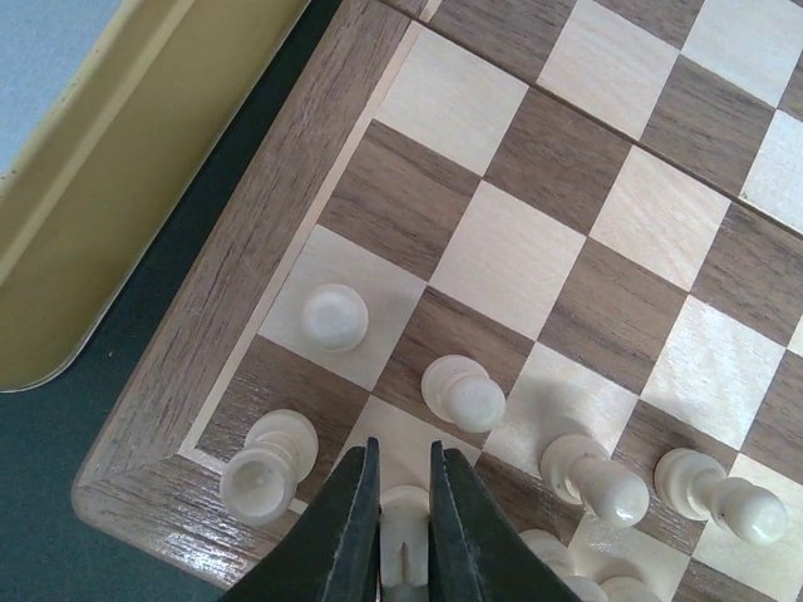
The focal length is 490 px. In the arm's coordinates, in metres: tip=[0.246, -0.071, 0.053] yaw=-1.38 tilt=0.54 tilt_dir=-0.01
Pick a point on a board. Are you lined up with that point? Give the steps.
Board: pixel (226, 301)
Going straight down, the gripper lands at: (406, 474)
Error right in the image ≈ -0.041 m
Error up in the image ≈ 0.035 m
Image right, in the arm's axes = (cos(yaw), sin(yaw)) = (cos(-1.38), sin(-1.38)) = (0.190, -0.982)
Image up, in the arm's axes = (-sin(yaw), cos(yaw)) = (0.982, 0.190)
Move = error right * image right + error up * image up = -0.041 * (0.190, -0.982) + 0.035 * (0.982, 0.190) = (0.027, 0.047) m
Goal = tip + move = (0.246, -0.071) + (0.027, 0.047) = (0.273, -0.024) m
Length of the move = sqrt(0.027^2 + 0.047^2) = 0.054 m
Lined up (within 0.02 m)? 0.054 >= 0.02, so no
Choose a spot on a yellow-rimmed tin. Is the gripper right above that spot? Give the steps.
Yellow-rimmed tin: pixel (113, 188)
Going straight down, the gripper lands at: (406, 474)
Error right in the image ≈ -0.065 m
Error up in the image ≈ 0.059 m
Image right, in the arm's axes = (cos(yaw), sin(yaw)) = (cos(-1.38), sin(-1.38)) = (0.190, -0.982)
Image up, in the arm's axes = (-sin(yaw), cos(yaw)) = (0.982, 0.190)
Move = error right * image right + error up * image up = -0.065 * (0.190, -0.982) + 0.059 * (0.982, 0.190) = (0.046, 0.075) m
Goal = tip + move = (0.246, -0.071) + (0.046, 0.075) = (0.292, 0.004) m
Length of the move = sqrt(0.046^2 + 0.075^2) = 0.088 m
Lined up (within 0.02 m)? 0.088 >= 0.02, so no
